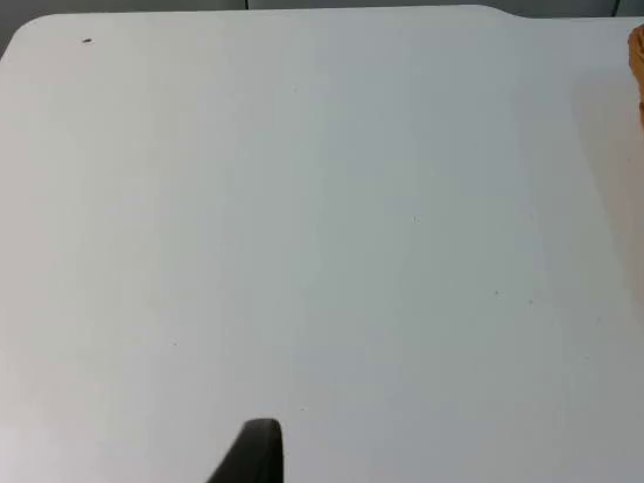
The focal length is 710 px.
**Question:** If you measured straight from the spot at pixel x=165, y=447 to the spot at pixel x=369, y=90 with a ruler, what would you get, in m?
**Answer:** 0.376 m

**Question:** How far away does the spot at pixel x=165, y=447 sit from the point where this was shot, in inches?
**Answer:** 16.0 in

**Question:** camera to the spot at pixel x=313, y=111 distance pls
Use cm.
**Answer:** 63.1 cm

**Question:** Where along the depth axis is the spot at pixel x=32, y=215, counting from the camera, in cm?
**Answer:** 54.3 cm

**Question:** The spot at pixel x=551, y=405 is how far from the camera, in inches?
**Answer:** 16.9 in

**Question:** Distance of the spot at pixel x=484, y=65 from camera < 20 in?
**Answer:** Nope

